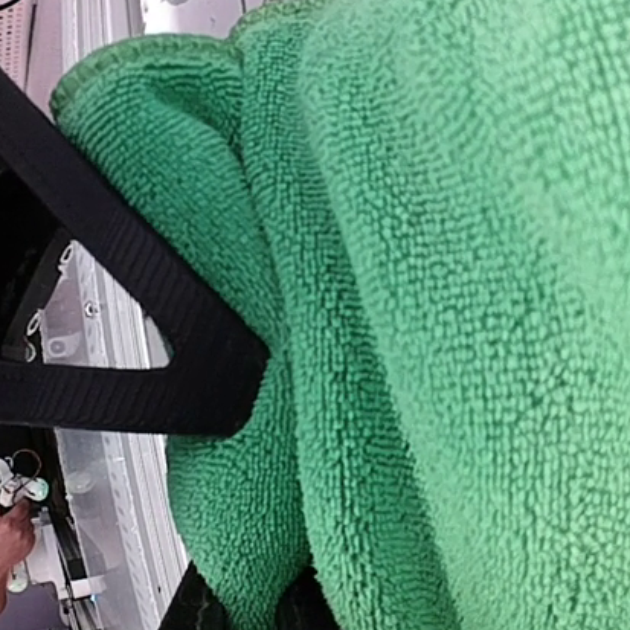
[request] Could you work out how far sideways the hand needs to shift to line up with the green towel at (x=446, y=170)? Roughly is fine.
[reply] right: 2 centimetres
